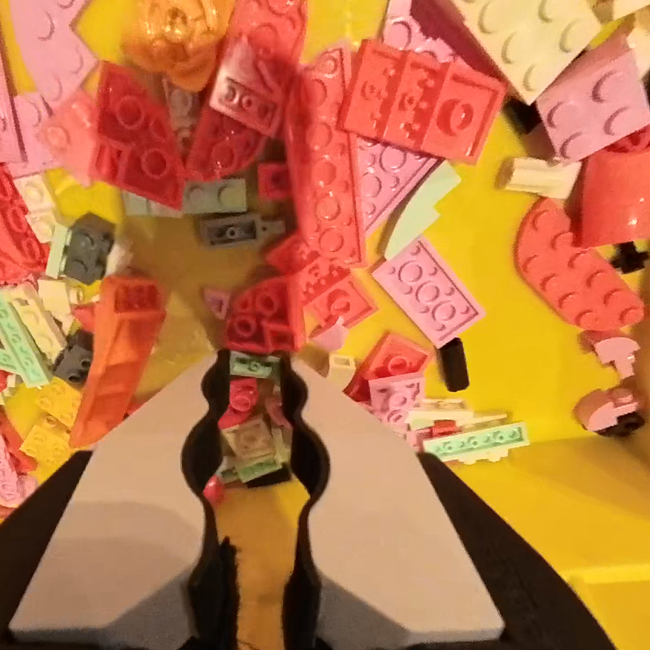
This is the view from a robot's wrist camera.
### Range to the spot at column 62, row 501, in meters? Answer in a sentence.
Measured from the camera, the spot at column 62, row 501 is 0.073 m away.

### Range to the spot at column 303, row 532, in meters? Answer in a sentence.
Measured from the camera, the spot at column 303, row 532 is 0.074 m away.

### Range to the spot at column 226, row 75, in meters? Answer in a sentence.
Measured from the camera, the spot at column 226, row 75 is 0.108 m away.

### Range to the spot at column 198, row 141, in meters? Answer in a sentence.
Measured from the camera, the spot at column 198, row 141 is 0.117 m away.

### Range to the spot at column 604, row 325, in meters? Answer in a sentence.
Measured from the camera, the spot at column 604, row 325 is 0.150 m away.

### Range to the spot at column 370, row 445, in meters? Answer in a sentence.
Measured from the camera, the spot at column 370, row 445 is 0.097 m away.

